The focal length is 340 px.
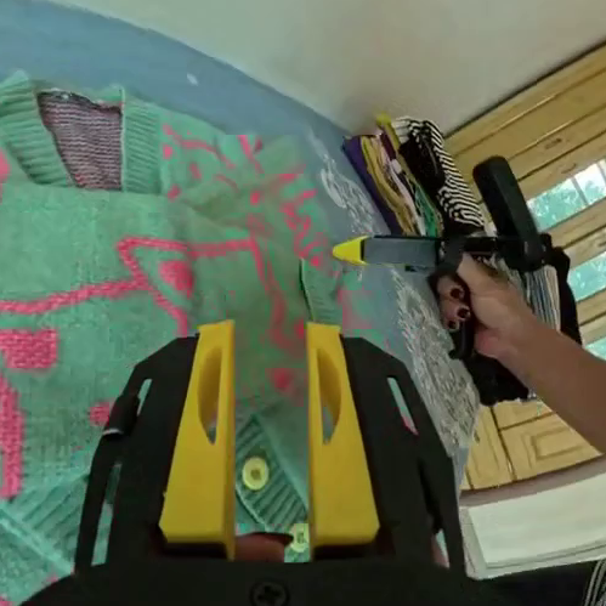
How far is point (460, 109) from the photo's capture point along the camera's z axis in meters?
1.542

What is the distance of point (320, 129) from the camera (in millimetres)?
1010

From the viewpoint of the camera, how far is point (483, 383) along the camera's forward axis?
1013 mm

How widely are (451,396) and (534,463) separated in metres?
1.686

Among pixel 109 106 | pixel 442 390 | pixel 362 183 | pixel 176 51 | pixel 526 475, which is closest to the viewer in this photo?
pixel 109 106

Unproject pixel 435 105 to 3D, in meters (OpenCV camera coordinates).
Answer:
(0.629, -0.929, 1.406)

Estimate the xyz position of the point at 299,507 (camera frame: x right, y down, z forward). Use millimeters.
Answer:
(0, 188, 281)

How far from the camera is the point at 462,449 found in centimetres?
71.1

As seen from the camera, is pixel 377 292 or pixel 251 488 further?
pixel 377 292

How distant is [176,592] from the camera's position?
41 millimetres

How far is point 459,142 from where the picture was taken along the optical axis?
1.721 metres

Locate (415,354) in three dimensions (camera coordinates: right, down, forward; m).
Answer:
(0.253, 0.109, 0.734)

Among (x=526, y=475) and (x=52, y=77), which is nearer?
(x=52, y=77)

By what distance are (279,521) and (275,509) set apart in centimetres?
1.2

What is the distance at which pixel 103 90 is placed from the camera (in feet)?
1.182

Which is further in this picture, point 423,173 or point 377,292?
point 423,173

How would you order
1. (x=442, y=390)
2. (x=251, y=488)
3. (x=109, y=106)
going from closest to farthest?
(x=251, y=488) → (x=109, y=106) → (x=442, y=390)

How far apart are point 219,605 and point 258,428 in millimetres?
260

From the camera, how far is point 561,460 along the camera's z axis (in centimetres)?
166.7

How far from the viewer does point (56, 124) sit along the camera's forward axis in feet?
0.944

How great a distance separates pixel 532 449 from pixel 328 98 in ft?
7.275

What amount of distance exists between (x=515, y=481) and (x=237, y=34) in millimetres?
2738

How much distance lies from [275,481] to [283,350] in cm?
12.8
